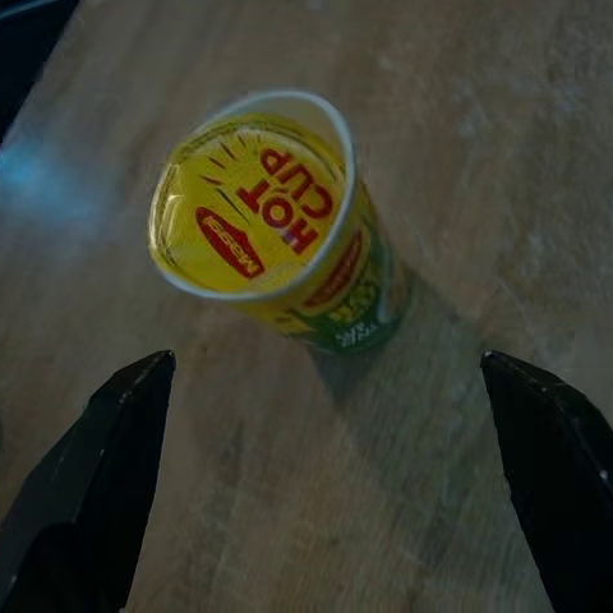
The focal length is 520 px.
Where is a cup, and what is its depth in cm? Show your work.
Location: (270, 230)
Endpoints: (164, 276), (371, 198)
Size in pixels = sqrt((371 - 164)^2 + (276 - 198)^2) = 221 px
Real size: about 7.4 cm
Depth = focal length * real size / size in pixels = 520 * 7.4 / 221 = 17.4 cm
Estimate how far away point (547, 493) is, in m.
0.083
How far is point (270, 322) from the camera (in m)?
0.193
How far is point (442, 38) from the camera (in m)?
0.288
